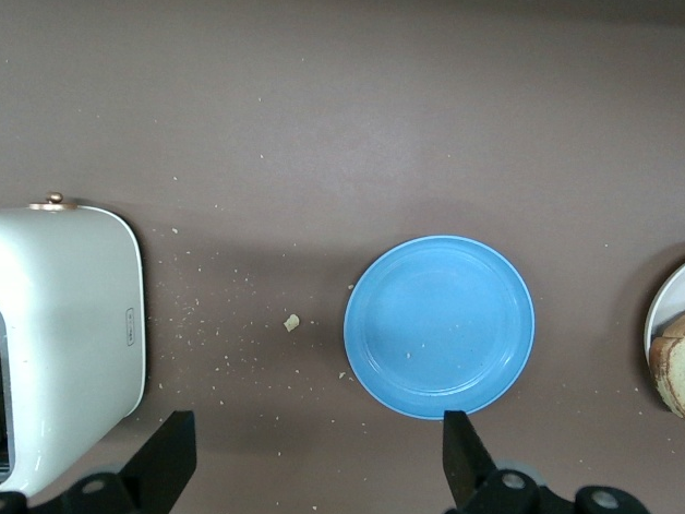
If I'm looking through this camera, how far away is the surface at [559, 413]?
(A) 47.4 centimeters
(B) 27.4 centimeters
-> A
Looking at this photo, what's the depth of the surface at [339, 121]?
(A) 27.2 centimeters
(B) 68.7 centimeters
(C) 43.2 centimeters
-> C
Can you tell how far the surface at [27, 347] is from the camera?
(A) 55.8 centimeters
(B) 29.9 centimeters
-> B
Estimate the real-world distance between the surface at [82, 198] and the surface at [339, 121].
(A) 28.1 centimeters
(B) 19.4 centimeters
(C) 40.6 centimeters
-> A
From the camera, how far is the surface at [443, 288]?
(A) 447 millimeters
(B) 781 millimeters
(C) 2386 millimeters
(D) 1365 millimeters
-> A
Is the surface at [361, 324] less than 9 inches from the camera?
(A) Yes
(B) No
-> B
